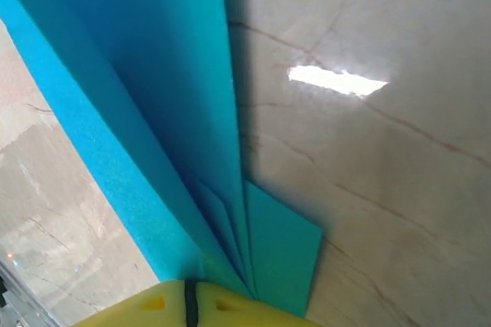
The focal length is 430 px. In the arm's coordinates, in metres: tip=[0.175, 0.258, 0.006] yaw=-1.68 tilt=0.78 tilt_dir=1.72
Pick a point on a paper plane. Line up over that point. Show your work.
Paper plane: pixel (128, 44)
Spot straight below the gripper: (204, 295)
Error right in the image ≈ -0.014 m
Error up in the image ≈ 0.056 m
Image right, in the arm's axes = (cos(yaw), sin(yaw)) = (cos(-1.68), sin(-1.68)) = (-0.109, -0.994)
Image up, in the arm's axes = (-sin(yaw), cos(yaw)) = (0.994, -0.109)
Move = error right · image right + error up · image up = -0.014 · (-0.109, -0.994) + 0.056 · (0.994, -0.109) = (0.057, 0.008) m
Target = tip + move = (0.175, 0.258) + (0.057, 0.008) = (0.232, 0.266) m
Distance to move = √(0.057² + 0.008²) = 0.058 m
Lined up to begin with (within 0.02 m)? 0.058 ≥ 0.02, so no
